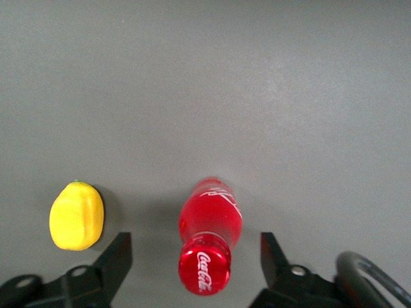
Query: depth check: the coke bottle at pixel (211,231) beyond the spot at (297,140)? Return JSON.
Result: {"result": false}
Query: please estimate depth for the spot at (373,25)
[m] Return JSON.
Result: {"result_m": 0.289}
Query: Estimate depth: the spot at (261,229). [m] Return JSON.
Result: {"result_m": 0.300}
Query: What's the distance to the spot at (293,187) from the camera position? [m] Return JSON.
Result: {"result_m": 0.297}
Query: What's the distance to the spot at (309,70) from the camera position? [m] Return JSON.
Result: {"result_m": 0.293}
Query: Distance of the spot at (293,187) relative to the coke bottle at pixel (211,231)? [m] Return JSON.
Result: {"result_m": 0.184}
Query: Distance of the spot at (298,168) from the lens? [m] Return JSON.
Result: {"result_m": 0.296}
Query: Depth to the spot at (95,190), please. [m] Return JSON.
Result: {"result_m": 0.303}
